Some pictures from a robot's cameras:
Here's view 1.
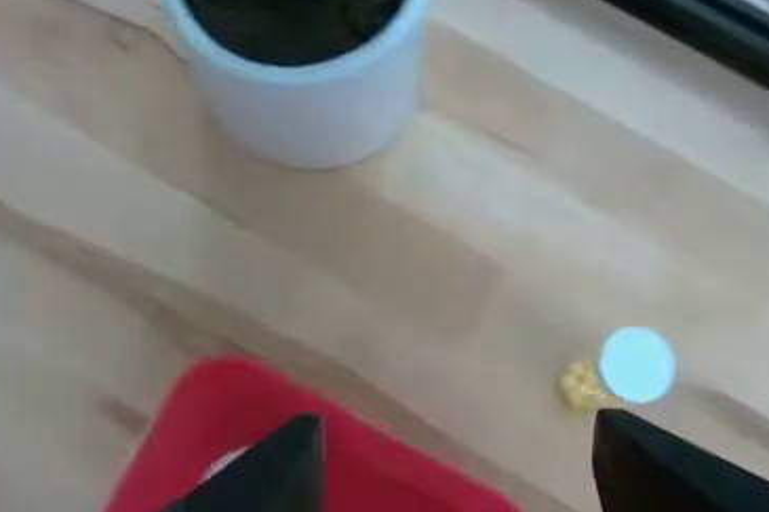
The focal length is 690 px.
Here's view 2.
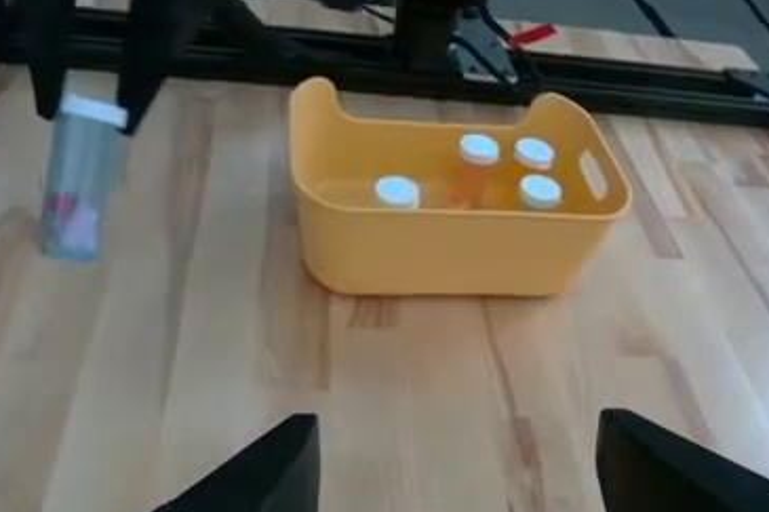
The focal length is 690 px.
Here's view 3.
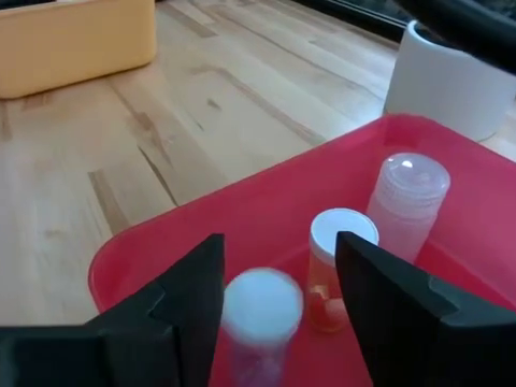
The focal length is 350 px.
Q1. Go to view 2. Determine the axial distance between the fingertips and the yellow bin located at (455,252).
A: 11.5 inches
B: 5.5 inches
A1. A

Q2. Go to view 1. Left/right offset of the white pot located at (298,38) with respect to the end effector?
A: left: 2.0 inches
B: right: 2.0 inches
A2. A

